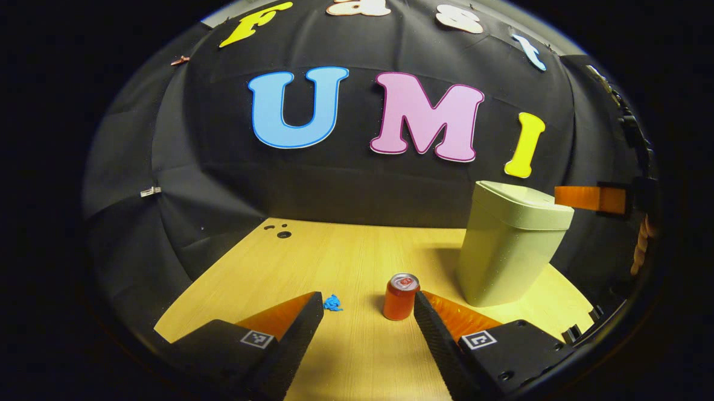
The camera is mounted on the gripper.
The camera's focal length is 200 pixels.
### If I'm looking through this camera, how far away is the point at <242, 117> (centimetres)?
55.2 cm.

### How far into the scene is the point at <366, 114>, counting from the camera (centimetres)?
55.2 cm.

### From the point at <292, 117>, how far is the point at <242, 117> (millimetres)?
202 mm.

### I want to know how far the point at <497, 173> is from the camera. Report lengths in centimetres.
56.8 cm.

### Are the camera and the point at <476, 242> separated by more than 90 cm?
No.

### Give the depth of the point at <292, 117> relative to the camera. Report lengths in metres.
0.558 m.

